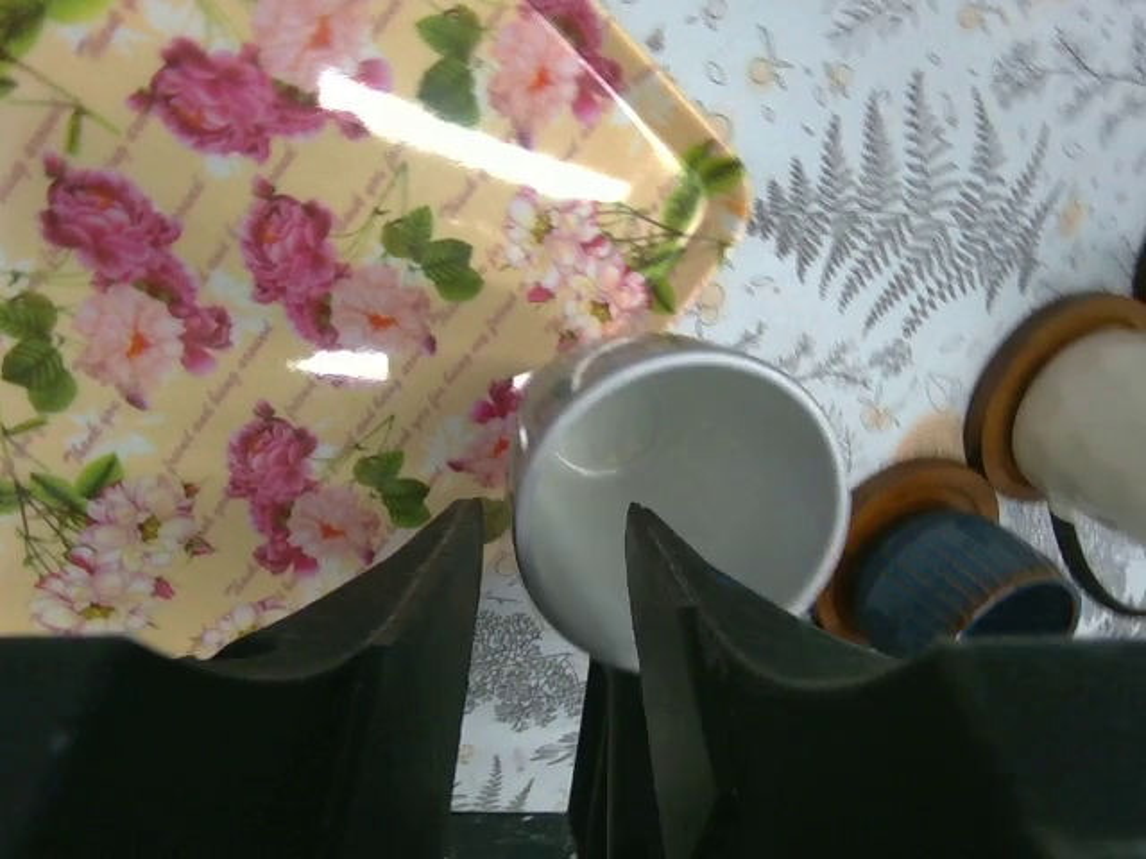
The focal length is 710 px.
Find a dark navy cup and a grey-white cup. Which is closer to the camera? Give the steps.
Dark navy cup: at (949, 573), depth ≈ 30.0 cm
Grey-white cup: at (677, 425), depth ≈ 17.8 cm
Compare the depths: 17.8 < 30.0
Answer: grey-white cup
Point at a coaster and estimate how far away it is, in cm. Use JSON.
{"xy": [914, 487], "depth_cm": 33.1}
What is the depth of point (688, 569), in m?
0.103
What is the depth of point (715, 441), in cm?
17.0
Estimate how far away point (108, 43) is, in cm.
18.5
